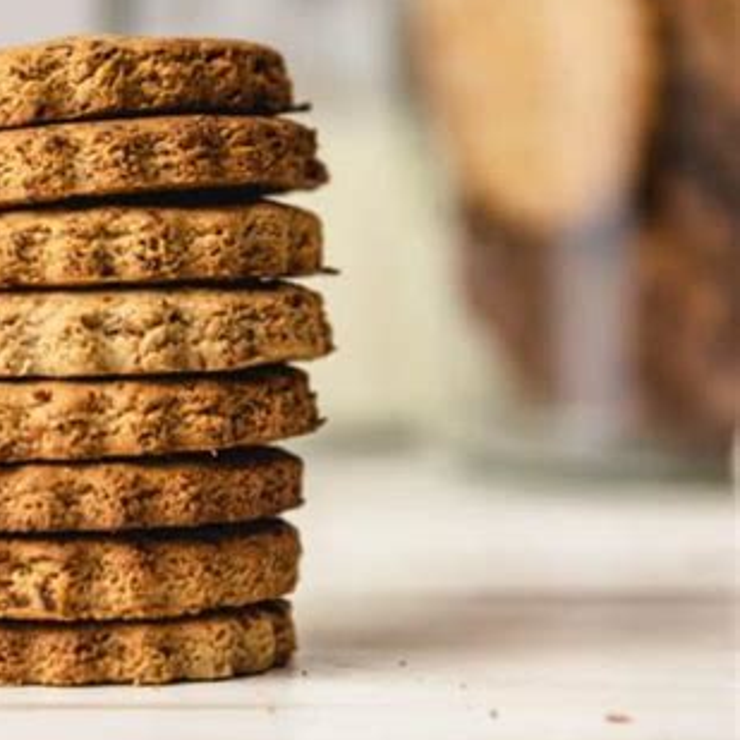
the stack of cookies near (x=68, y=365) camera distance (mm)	481
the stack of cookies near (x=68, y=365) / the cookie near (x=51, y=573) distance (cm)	2.5
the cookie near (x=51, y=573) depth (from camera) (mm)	481
